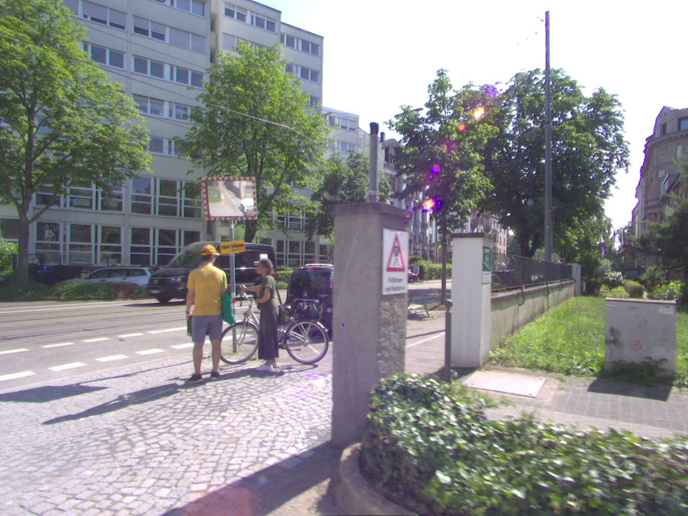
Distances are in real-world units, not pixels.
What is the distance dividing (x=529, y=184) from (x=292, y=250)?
1124 inches

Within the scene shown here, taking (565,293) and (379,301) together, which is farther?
(565,293)

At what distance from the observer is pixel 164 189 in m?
37.7

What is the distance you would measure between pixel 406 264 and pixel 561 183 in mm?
26499

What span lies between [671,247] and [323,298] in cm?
1435

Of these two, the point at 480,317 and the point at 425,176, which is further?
the point at 425,176

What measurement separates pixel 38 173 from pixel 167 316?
1404 centimetres

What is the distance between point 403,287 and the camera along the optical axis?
367 centimetres

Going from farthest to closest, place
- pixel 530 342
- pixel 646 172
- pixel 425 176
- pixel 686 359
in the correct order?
pixel 646 172
pixel 425 176
pixel 530 342
pixel 686 359

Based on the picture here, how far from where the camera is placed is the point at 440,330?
1073 cm

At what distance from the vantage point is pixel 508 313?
760 centimetres

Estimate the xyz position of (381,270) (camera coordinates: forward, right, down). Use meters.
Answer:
(3.37, 0.31, 0.09)

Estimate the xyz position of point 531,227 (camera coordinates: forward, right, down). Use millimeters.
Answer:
(25278, 11552, -1827)

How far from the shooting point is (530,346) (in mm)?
6935

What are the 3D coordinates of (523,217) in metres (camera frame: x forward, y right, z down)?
(27.57, 12.01, -2.59)

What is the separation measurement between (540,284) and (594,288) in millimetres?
15147

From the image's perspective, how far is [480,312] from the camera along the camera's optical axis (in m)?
5.87

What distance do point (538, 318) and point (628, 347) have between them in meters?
4.07

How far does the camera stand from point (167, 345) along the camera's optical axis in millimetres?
8756

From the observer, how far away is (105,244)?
104ft

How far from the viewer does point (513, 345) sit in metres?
7.19

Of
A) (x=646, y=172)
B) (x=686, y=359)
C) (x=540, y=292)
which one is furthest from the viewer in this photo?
(x=646, y=172)
